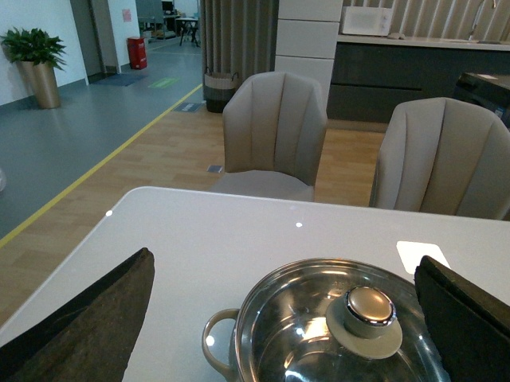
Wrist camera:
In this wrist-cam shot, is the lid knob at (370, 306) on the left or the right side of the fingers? right
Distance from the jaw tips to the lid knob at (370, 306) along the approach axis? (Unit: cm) around 11.8 cm
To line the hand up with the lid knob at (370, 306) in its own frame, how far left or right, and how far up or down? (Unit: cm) right by 9.5 cm, down by 15.8 cm
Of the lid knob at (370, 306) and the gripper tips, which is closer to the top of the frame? the gripper tips
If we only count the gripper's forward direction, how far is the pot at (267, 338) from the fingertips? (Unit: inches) around 6.0 in
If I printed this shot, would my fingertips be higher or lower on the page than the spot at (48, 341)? higher
